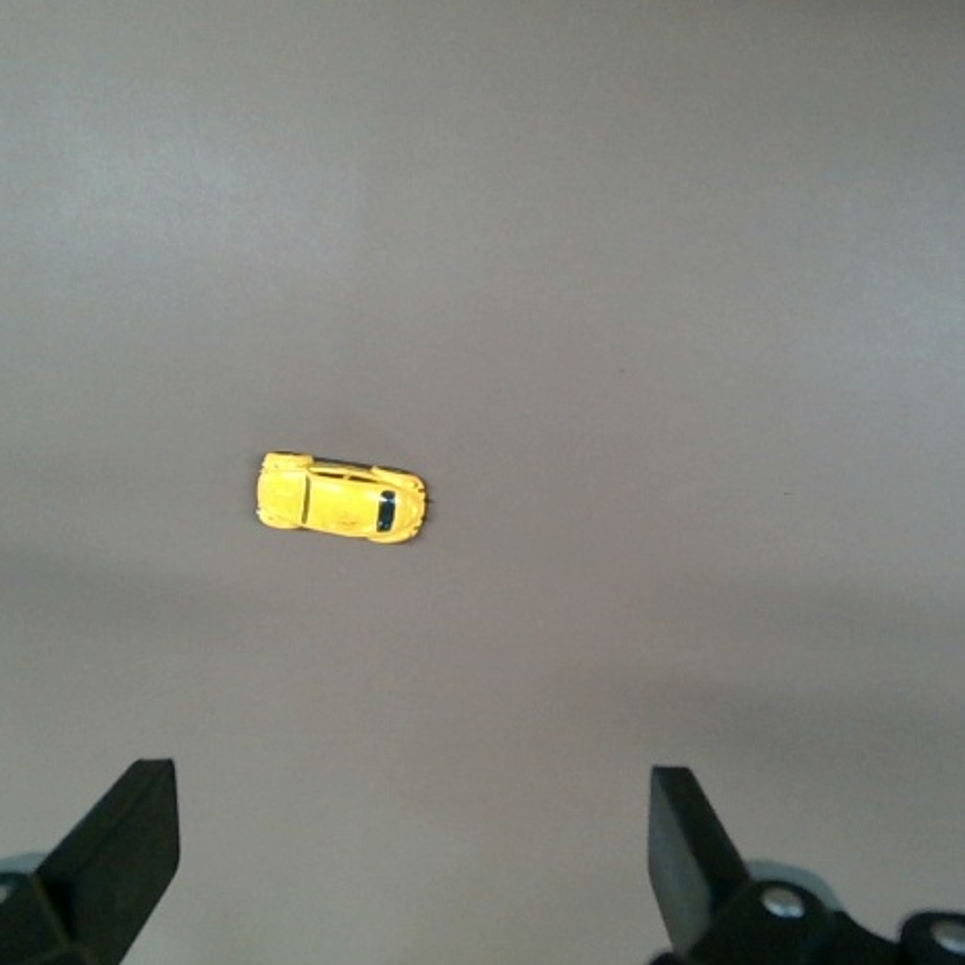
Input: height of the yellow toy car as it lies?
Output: Roughly 1.5 inches
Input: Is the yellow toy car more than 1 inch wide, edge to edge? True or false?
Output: True
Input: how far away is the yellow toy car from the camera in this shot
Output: Roughly 19.2 inches
